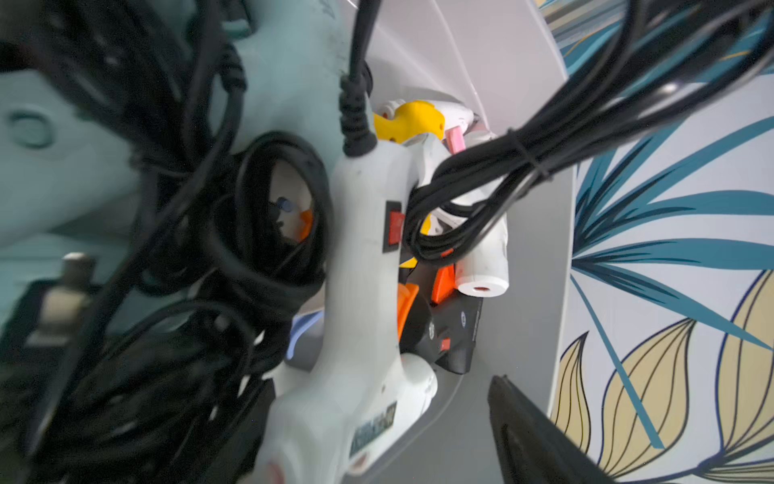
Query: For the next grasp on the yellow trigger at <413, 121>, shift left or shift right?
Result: Right.
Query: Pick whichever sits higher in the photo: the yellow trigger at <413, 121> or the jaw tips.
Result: The yellow trigger at <413, 121>.
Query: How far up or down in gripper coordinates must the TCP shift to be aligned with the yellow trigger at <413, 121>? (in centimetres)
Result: Up: 7.2cm.
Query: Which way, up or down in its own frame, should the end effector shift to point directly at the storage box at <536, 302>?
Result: Down.
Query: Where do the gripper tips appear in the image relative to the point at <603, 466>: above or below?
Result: Above.
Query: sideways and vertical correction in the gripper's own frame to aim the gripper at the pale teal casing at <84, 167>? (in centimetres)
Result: Left: 8.3cm / up: 7.1cm.
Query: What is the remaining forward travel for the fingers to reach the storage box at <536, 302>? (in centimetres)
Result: 14.1cm.
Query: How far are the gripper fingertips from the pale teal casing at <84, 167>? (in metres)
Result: 0.109m.
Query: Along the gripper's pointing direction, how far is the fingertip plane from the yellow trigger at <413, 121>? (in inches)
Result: 5.2in.
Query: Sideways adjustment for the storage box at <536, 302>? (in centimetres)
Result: Right: 14.5cm.
